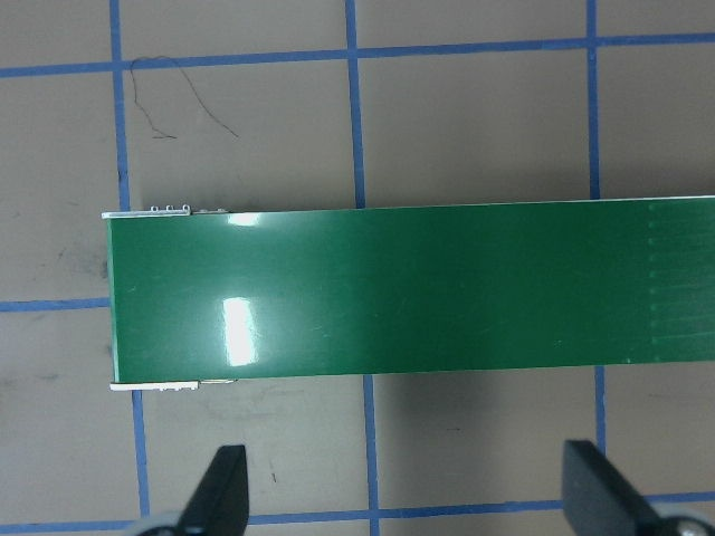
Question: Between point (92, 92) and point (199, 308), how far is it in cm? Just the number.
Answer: 26.2

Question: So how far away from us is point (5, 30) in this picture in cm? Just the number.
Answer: 52.9

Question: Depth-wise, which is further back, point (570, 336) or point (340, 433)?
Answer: point (340, 433)

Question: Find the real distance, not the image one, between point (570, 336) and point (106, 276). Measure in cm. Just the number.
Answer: 46.3

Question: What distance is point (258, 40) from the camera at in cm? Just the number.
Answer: 52.9

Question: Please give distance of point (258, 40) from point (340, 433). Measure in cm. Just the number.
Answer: 41.6

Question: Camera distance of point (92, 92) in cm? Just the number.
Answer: 53.1

